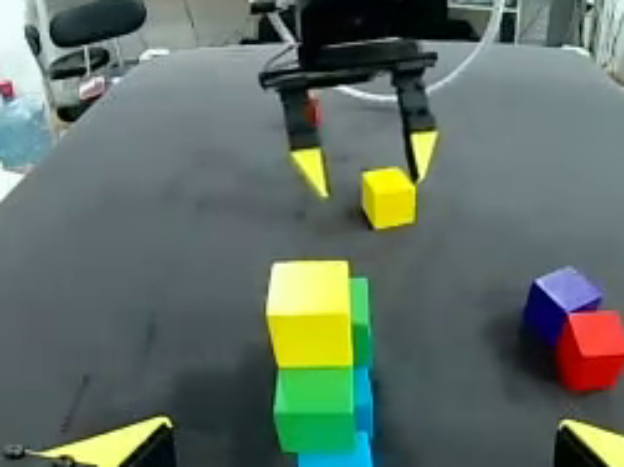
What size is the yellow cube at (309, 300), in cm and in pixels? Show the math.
Actual span ≈ 4.1 cm
Endpoints: (309, 262), (309, 366)
Span in the image = 366 - 262 = 104 px
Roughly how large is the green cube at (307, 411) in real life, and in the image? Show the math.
Actual span ≈ 3.0 cm
Endpoints: (274, 411), (354, 411)
Span in the image = 354 - 274 = 80 px
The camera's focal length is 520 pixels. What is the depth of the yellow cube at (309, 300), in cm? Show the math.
Distance from the camera = focal length × actual span / span in the image = 520 × 4.1 / 104 = 20.5 cm
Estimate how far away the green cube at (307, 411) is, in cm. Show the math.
Distance from the camera = focal length × actual span / span in the image = 520 × 3.0 / 80 = 19.5 cm
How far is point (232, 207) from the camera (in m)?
0.400
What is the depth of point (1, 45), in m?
2.076
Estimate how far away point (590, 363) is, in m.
0.244
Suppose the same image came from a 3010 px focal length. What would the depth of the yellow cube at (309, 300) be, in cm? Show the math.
Distance from the camera = focal length × actual span / span in the image = 3010 × 4.1 / 104 = 118.7 cm
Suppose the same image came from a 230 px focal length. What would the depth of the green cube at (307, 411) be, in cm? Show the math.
Distance from the camera = focal length × actual span / span in the image = 230 × 3.0 / 80 = 8.6 cm
